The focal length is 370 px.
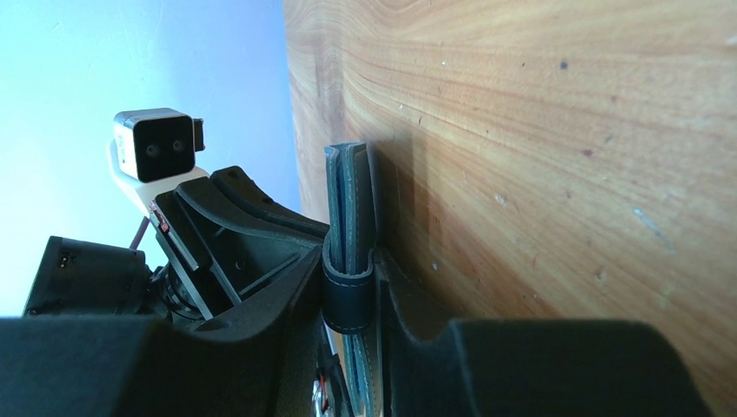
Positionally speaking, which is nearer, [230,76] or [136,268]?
[136,268]

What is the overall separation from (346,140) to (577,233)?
180mm

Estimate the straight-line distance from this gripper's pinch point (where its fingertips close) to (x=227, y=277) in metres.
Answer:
0.107

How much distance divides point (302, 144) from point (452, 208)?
1.420 ft

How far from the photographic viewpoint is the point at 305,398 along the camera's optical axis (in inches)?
4.02

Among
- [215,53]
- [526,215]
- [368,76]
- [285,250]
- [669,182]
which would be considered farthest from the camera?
[215,53]

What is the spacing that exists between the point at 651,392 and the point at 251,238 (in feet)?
0.702

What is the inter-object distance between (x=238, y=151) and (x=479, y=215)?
63.1cm

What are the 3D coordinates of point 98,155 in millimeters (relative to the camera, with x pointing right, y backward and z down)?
(-433, -603, -83)

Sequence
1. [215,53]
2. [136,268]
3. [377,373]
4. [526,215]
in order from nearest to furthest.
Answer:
1. [526,215]
2. [377,373]
3. [136,268]
4. [215,53]

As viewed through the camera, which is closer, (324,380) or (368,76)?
(368,76)

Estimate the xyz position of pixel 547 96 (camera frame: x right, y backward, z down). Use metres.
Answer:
(0.031, -0.064, -0.019)

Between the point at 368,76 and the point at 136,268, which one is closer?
the point at 368,76

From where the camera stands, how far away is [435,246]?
11.7cm

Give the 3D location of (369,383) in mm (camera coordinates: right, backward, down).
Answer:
(2, -136, 65)

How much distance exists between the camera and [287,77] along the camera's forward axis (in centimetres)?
62.3

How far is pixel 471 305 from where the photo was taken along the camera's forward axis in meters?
0.100

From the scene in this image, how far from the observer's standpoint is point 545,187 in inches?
2.64

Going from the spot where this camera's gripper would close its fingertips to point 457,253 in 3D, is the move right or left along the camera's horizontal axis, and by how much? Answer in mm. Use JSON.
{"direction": "right", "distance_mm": 32}

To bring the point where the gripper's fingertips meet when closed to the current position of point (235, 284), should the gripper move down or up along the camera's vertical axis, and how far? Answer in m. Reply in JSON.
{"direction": "down", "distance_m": 0.027}

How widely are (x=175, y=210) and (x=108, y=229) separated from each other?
545 mm

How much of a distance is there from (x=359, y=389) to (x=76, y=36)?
650mm

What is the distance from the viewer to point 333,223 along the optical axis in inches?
5.06

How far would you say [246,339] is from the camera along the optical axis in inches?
2.19

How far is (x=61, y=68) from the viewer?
1.778 ft

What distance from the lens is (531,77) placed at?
0.067 meters

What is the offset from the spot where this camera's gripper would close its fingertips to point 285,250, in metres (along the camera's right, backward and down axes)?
(-0.039, -0.065, 0.006)
